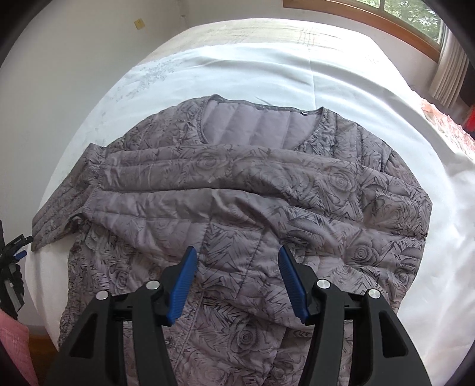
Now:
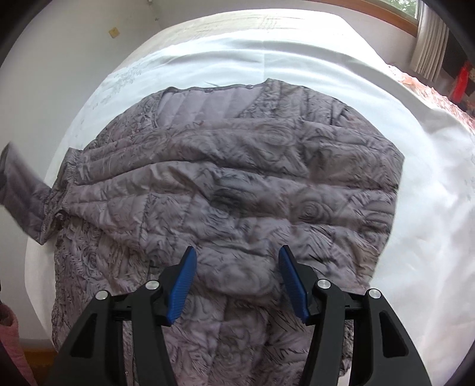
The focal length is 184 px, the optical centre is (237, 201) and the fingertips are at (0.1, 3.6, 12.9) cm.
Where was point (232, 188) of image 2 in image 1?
[305, 230]
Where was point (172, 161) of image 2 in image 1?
[239, 191]
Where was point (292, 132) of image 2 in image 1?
[354, 177]
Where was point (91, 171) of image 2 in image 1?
[123, 178]
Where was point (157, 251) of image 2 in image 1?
[218, 287]
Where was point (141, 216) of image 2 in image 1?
[199, 246]
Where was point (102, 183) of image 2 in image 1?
[137, 195]
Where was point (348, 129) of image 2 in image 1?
[397, 180]
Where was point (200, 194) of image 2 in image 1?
[272, 231]
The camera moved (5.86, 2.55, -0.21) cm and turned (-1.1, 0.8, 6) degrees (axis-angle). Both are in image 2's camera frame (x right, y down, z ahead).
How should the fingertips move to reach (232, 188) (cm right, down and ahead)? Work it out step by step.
In image 1: (305, 230)
Lens distortion: small
Corrected for the turn = (305, 230) rotated by (1.1, -0.8, -6) degrees = (304, 219)
Parallax in x = 304 - 232 = 72 px
Pixels from centre = 304 - 237 = 67 px
Depth = (focal length · move right - pixels from centre · move ahead) / parallax = (184 · 5.86 - 67 · (-0.21)) / 72 = (1078.24 - (-14.07)) / 72 = 1092.31 / 72 = 15.2 cm
Right of the camera = (x - centre x) · depth / focal length = (232 - 237) · 15.2 / 184 = -0.4 cm
Down from the camera = (y - centre y) · depth / focal length = (188 - 201) · 15.2 / 184 = -1.1 cm
Offset = (right, down, depth) - fingertips = (-0.4, -1.1, 15.2) - (0.1, 3.6, 12.9) = (-0.5, -4.7, 2.3) cm
Is that point where the fingertips would close? no
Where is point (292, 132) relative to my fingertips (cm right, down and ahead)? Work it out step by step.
In image 1: (354, 177)
Lens distortion: too large to triangulate
Depth ≈ 15.3 cm
Right of the camera ≈ 5.1 cm
Down from the camera ≈ -6.3 cm
Offset = (right, down, depth) - fingertips = (5.1, -6.3, 15.3) - (0.1, 3.6, 12.9) = (5.0, -9.9, 2.4) cm
Is that point where the fingertips would close? no
